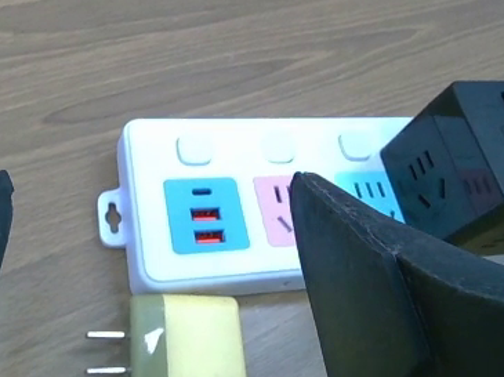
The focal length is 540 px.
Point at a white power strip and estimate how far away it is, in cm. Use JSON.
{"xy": [234, 165], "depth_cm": 24.5}
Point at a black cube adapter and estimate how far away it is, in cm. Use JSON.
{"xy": [497, 167], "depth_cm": 20.1}
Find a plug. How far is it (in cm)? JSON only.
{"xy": [185, 337], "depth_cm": 20.5}
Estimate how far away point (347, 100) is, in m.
0.322
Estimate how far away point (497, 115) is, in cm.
21.6
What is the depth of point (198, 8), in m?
0.337
